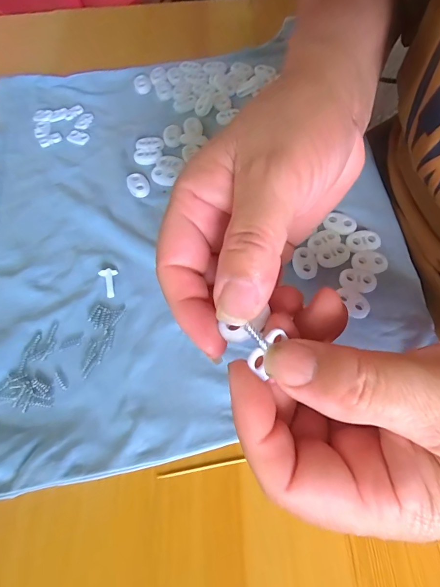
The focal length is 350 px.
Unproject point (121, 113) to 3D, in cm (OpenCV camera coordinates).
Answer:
(-8.7, -15.9, 29.8)

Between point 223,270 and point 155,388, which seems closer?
point 223,270

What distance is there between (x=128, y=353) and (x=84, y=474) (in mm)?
62

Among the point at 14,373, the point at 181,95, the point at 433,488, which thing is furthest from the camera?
the point at 181,95

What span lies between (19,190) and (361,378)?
0.903ft

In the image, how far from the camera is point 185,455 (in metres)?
0.185

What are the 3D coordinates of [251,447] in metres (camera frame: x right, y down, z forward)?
(0.010, 0.048, 0.114)

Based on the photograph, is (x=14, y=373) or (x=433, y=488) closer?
(x=433, y=488)

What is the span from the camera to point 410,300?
21.1cm

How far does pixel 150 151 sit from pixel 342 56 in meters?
0.166

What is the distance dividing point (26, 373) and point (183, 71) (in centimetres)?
28.3

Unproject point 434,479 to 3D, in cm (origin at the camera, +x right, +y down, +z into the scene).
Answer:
(6.4, 5.4, 10.4)

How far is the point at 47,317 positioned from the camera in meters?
0.222

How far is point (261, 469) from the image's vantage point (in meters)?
0.113

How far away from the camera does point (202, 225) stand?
0.145m

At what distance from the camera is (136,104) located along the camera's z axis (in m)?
0.301

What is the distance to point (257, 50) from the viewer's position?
31.8 centimetres

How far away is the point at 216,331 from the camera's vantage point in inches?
5.31

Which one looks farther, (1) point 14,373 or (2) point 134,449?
(1) point 14,373

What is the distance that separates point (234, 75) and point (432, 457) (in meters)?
0.321

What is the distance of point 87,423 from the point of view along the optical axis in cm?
19.4

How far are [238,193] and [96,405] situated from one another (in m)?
0.141

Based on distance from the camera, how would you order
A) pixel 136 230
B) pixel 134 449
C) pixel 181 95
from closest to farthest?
pixel 134 449
pixel 136 230
pixel 181 95
